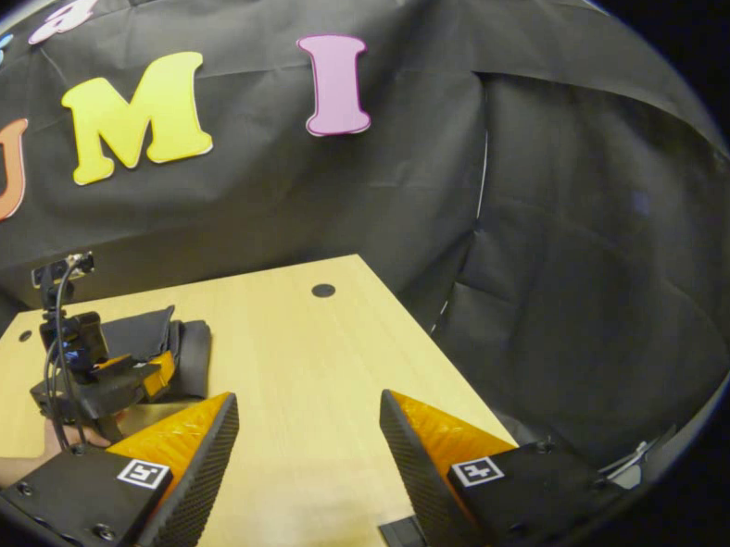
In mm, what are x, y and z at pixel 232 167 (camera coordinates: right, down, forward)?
(-279, -265, 559)

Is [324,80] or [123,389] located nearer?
[123,389]

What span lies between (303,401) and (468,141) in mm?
808

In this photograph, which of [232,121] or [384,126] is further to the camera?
[384,126]

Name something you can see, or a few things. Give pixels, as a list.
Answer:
- jeans (158,337)

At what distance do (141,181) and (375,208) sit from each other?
1.940 ft

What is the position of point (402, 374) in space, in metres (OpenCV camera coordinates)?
(0.065, 0.180, 0.445)

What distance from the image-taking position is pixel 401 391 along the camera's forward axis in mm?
415

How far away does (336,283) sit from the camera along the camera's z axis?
69.6 centimetres

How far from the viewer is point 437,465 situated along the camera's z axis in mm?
81

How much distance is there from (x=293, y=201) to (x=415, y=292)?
0.52 m

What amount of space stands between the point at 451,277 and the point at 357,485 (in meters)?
0.82

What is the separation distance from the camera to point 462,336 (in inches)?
41.69

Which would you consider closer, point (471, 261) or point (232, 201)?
point (232, 201)

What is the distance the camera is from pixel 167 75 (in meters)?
0.38

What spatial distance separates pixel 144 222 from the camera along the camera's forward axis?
53.4 cm

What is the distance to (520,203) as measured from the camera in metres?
0.74

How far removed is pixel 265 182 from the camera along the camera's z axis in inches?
24.14
